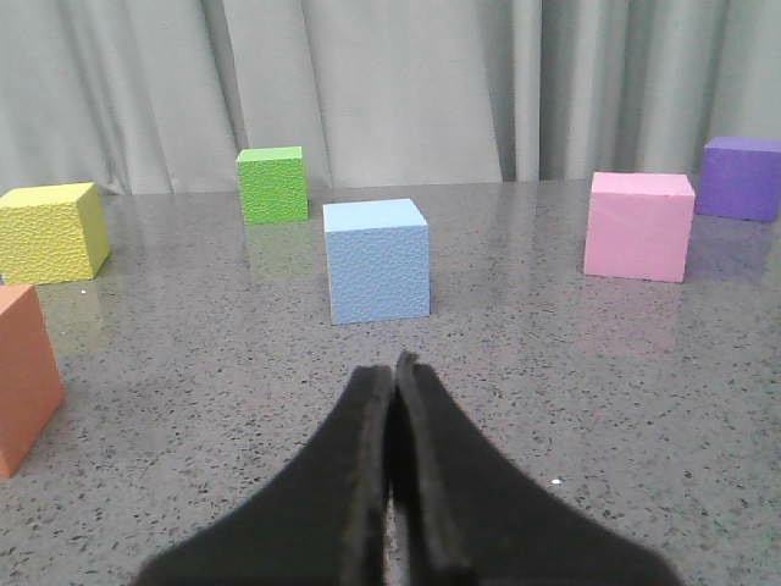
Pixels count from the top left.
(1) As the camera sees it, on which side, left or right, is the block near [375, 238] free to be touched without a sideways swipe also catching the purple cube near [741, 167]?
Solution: left
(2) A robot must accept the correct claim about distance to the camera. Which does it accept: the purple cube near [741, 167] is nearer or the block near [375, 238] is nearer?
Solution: the block is nearer
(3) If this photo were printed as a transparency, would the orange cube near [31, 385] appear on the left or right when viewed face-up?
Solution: left
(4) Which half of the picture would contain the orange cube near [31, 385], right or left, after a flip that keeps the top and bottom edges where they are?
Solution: right
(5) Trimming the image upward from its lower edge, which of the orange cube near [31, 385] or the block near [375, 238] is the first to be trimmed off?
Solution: the orange cube
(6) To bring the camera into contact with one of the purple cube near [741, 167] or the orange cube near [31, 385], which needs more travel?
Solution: the purple cube
